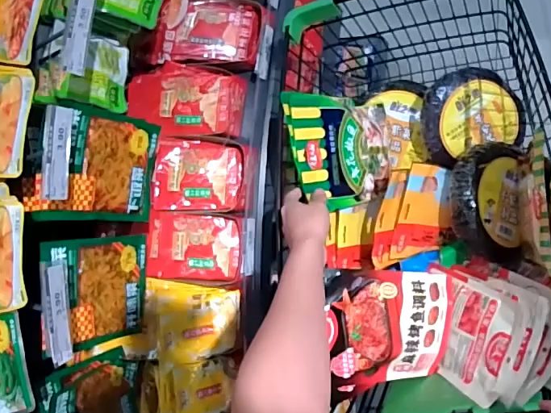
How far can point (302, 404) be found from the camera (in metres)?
0.403

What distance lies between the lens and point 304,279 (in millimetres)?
558

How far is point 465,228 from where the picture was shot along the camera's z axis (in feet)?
2.633

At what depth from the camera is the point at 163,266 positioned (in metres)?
0.945

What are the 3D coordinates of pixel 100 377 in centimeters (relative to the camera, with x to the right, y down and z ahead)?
(-28.4, 23.8, 70.4)

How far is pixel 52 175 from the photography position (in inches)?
20.57

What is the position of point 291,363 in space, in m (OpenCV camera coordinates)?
(0.012, 0.142, 0.442)

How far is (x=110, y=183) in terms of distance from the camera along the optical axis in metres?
0.682

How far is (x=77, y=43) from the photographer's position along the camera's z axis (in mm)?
540

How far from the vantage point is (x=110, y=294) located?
0.687 m

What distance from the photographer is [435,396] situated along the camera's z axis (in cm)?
73.1
